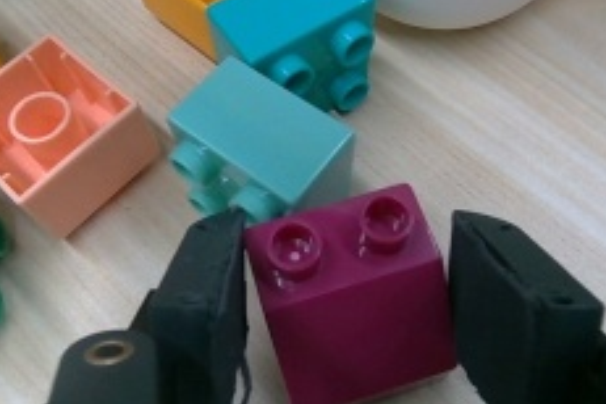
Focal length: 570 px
The magenta brick is approximately 2.7 cm in width.
The magenta brick has a depth from the camera of 8.5 cm.
